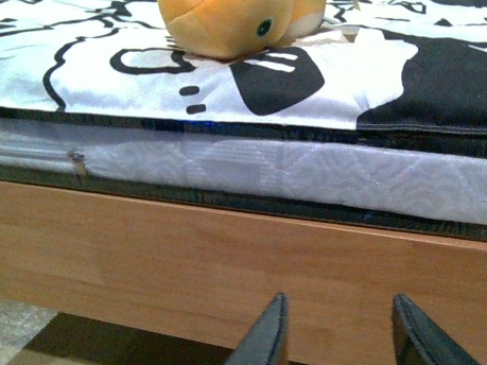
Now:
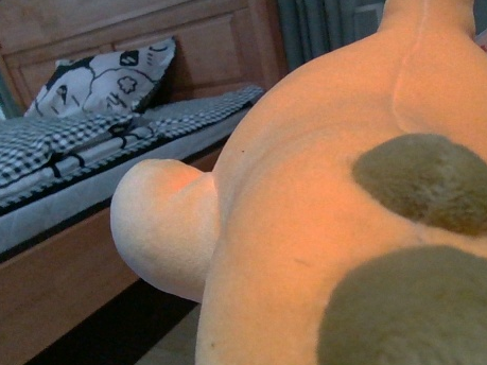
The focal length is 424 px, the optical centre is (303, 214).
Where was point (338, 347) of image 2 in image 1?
moved
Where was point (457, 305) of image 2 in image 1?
moved
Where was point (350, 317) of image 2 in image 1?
moved
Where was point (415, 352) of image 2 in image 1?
moved
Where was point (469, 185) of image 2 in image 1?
moved
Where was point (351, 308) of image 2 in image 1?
moved
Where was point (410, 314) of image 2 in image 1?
moved
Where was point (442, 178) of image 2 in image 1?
moved
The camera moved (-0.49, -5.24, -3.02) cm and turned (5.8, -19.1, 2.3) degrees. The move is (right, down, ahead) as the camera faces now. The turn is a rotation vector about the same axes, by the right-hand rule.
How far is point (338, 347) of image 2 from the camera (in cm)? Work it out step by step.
Match in image 1: it moved, so can't triangulate
Depth by eye ≈ 5.8 cm
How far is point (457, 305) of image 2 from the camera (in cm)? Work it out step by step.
Match in image 1: it moved, so can't triangulate
Depth by eye ≈ 5.4 cm
